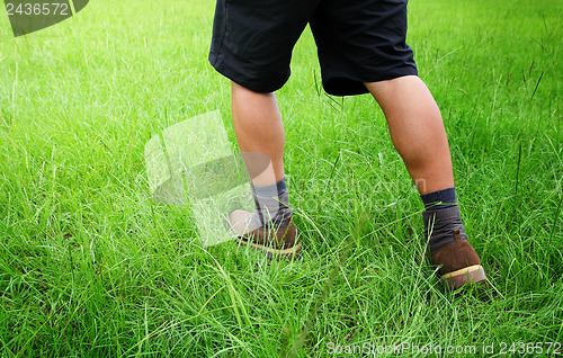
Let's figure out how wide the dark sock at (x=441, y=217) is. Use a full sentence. The true width of the dark sock at (x=441, y=217) is 0.3 ft.
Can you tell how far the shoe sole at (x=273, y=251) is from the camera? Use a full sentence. Relative to the camera, the shoe sole at (x=273, y=251) sits at a depth of 5.6 ft.
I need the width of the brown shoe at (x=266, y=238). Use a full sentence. The physical width of the brown shoe at (x=266, y=238) comes out to 0.4 ft.
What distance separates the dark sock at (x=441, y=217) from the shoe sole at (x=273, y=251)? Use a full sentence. The distance separating the dark sock at (x=441, y=217) and the shoe sole at (x=273, y=251) is roughly 1.5 ft.
